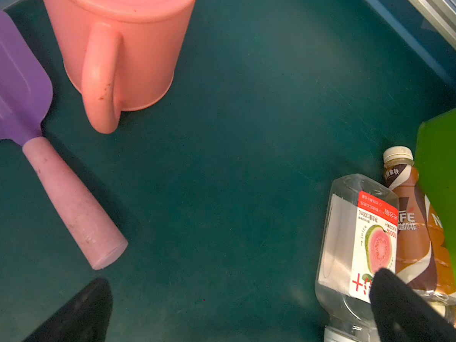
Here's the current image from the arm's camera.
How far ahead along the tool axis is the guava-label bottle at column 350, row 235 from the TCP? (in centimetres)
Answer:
11.7 cm
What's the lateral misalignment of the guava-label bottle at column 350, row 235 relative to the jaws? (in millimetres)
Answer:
right 110 mm
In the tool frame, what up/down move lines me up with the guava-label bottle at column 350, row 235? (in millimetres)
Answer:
down 97 mm
